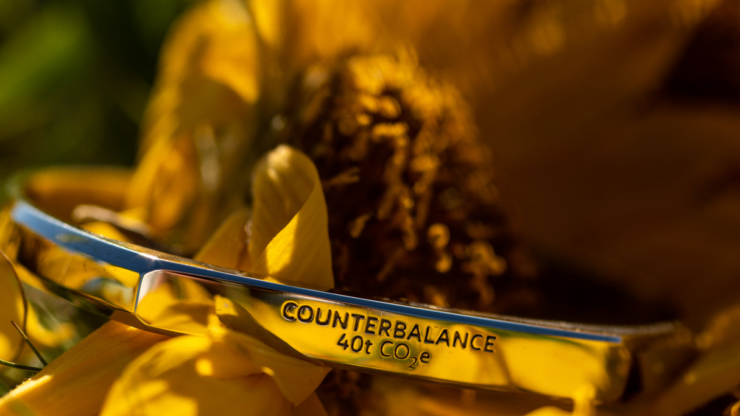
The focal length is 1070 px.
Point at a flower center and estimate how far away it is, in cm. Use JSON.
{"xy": [405, 186], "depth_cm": 11.8}
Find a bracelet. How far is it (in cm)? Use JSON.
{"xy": [332, 314], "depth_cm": 9.0}
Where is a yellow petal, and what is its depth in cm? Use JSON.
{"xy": [47, 403], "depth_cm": 8.6}
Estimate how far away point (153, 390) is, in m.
0.084
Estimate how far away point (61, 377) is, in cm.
8.8
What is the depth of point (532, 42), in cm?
15.4
